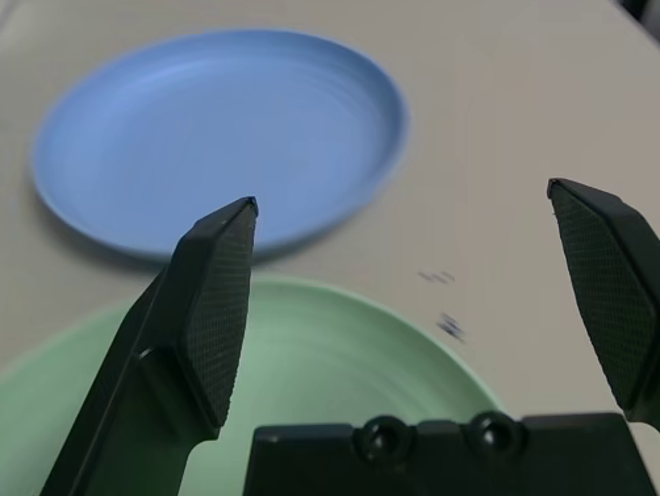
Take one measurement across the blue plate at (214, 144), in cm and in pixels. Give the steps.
Actual size ≈ 18.9 cm
Opposite edges: (34, 153), (403, 135)
Size in the image = √((403 - 34)² + (153 - 135)²) = 369 px
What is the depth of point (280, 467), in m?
0.06
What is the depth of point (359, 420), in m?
0.19
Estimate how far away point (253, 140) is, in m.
0.29
